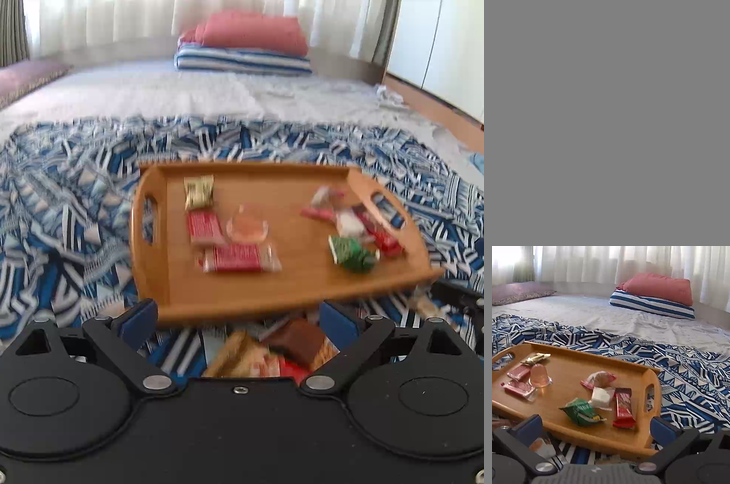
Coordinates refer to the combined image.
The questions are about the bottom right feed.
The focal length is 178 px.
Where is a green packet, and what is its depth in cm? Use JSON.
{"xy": [583, 411], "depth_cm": 26.5}
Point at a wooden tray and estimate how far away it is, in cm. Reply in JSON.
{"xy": [575, 436], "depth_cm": 23.3}
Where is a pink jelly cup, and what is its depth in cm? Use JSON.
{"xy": [539, 376], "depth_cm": 34.6}
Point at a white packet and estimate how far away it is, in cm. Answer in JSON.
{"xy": [602, 395], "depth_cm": 31.5}
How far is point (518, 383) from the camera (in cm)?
33.5
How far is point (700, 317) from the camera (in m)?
1.332
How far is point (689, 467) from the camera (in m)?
0.052
